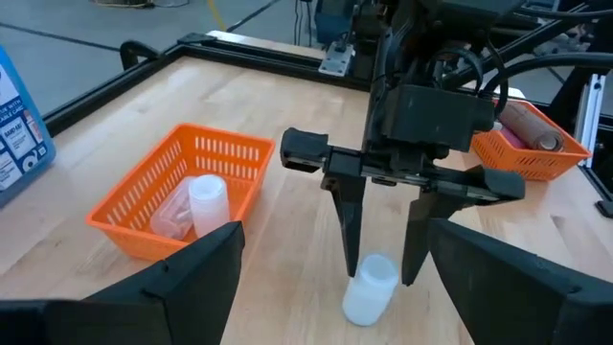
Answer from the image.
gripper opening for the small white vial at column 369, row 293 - 3.2 centimeters
